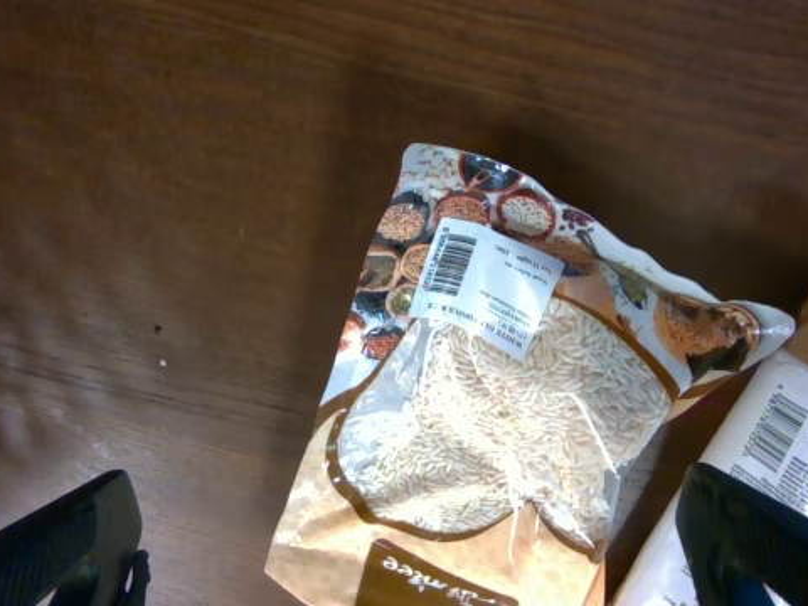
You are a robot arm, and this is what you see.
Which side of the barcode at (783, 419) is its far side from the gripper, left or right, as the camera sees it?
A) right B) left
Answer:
A) right
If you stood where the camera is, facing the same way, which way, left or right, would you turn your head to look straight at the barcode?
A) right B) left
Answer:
A) right
